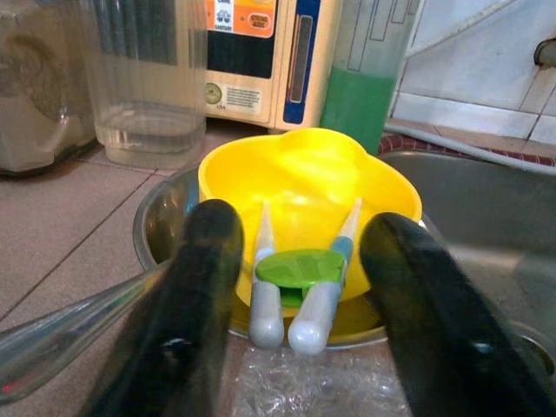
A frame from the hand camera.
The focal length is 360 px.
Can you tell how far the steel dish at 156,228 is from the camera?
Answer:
About 17.4cm.
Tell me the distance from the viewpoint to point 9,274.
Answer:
About 17.2cm.
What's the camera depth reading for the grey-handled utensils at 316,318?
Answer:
About 7.5cm.
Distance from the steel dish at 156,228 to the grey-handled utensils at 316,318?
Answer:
About 12.2cm.
